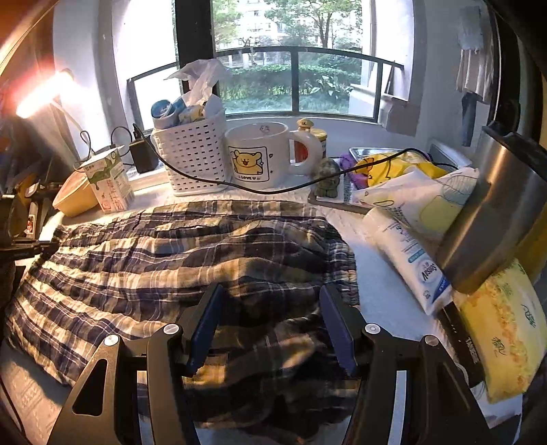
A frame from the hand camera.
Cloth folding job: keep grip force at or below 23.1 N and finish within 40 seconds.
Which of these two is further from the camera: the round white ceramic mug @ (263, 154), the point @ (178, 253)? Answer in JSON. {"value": "round white ceramic mug"}
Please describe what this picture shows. A black gripper is held over a dark plaid cloth spread on a cluttered white table, with a mug, a basket and packages around it and a window behind.
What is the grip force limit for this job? The grip force limit is 23.1 N.
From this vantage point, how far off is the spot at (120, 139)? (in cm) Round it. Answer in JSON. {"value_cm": 150}
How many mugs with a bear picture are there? One mug
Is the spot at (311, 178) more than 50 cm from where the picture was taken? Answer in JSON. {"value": false}
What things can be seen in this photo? A plaid cloth, a white mug, a white basket, a metallic cylinder, some packages, a lit lamp, a black cable, a window and black gripper fingers are in view.
